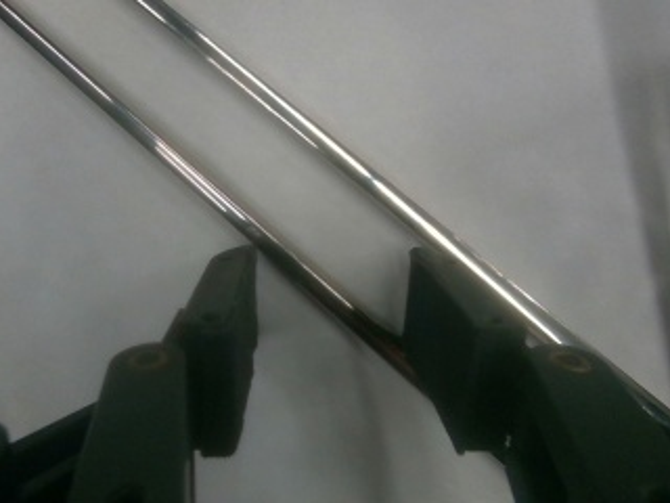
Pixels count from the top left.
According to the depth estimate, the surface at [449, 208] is 11 cm from the camera.
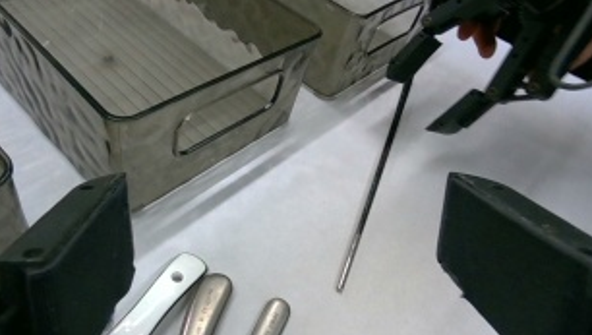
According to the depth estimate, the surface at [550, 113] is 43 cm from the camera.
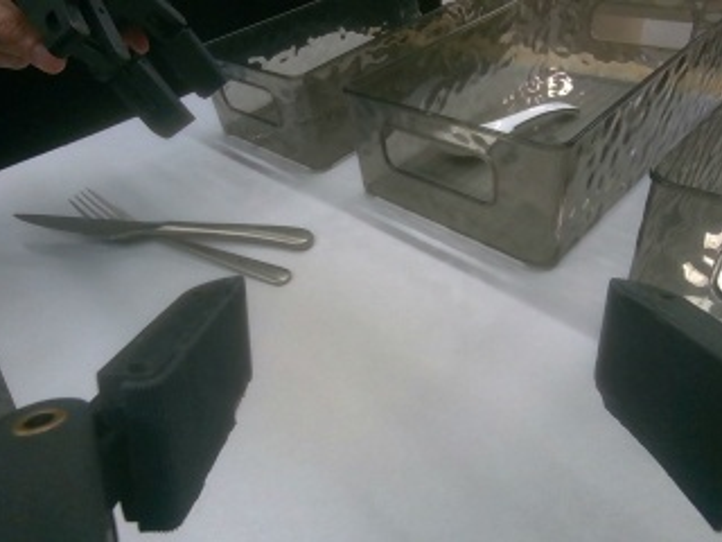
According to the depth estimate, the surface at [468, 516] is 18 cm from the camera.
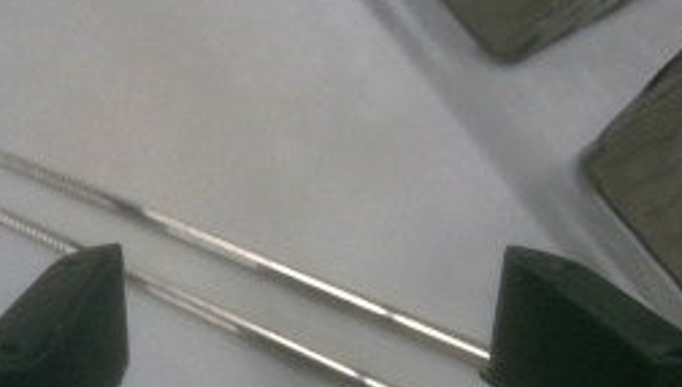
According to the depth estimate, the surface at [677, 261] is 19 cm from the camera.
